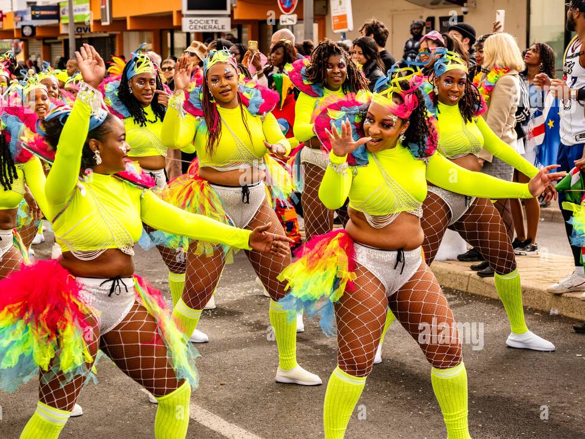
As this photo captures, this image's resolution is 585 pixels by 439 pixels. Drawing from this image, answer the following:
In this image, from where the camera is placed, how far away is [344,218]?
8.47m

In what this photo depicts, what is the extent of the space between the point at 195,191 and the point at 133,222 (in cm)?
204

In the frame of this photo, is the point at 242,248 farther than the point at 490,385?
No

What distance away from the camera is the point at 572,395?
5723 mm

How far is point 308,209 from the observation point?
288 inches

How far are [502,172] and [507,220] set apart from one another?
55 centimetres

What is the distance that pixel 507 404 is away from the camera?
18.4 ft

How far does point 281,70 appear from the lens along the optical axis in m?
9.73

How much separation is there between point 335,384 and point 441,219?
196cm

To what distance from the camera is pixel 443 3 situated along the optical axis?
20.9 m

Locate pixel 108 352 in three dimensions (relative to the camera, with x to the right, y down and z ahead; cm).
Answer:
(-82, 59, 407)

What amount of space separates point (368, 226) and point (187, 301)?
1.83m

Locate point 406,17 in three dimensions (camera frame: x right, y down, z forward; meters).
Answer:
(2.85, -5.06, 22.99)

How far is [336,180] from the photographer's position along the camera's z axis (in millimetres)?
4394

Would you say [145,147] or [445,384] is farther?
[145,147]

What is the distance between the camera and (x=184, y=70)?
621 centimetres

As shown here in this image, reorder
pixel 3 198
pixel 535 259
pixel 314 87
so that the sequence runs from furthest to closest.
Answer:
1. pixel 535 259
2. pixel 314 87
3. pixel 3 198

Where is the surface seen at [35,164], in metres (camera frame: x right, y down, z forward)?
(-1.47, -0.31, 5.21)

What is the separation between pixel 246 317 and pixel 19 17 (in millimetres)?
42722

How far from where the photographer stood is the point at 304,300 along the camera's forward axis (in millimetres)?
4639

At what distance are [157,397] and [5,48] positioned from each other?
46813 millimetres

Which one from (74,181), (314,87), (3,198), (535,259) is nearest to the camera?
(74,181)
